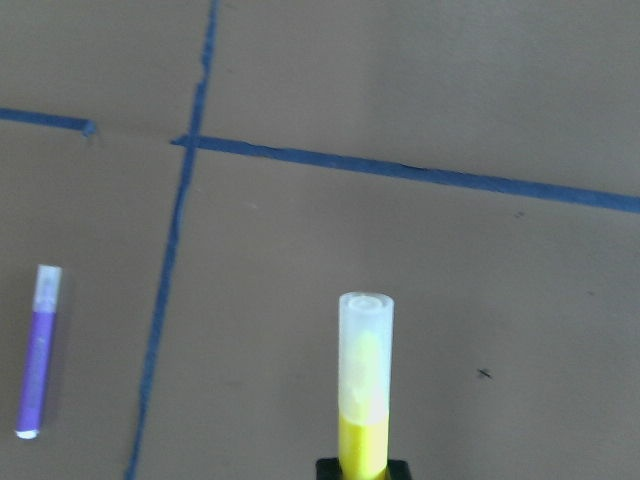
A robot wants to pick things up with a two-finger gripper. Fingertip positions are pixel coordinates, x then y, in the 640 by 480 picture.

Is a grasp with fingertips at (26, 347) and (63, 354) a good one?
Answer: Yes

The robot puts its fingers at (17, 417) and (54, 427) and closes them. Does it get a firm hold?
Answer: No

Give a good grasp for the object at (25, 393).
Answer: [[17, 360], [70, 344]]

